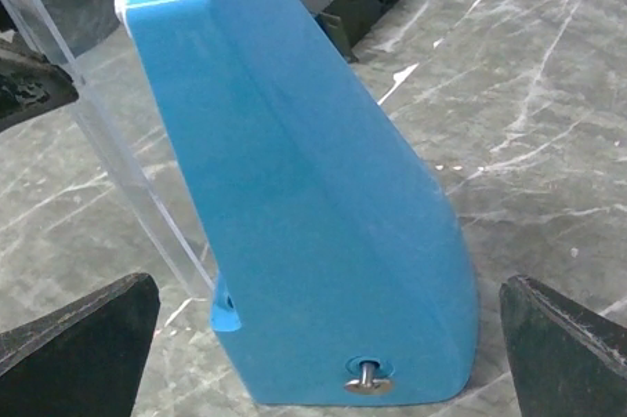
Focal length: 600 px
the small blue metronome at (x=307, y=174) lateral position vs fingertips:
left: 0.7 centimeters
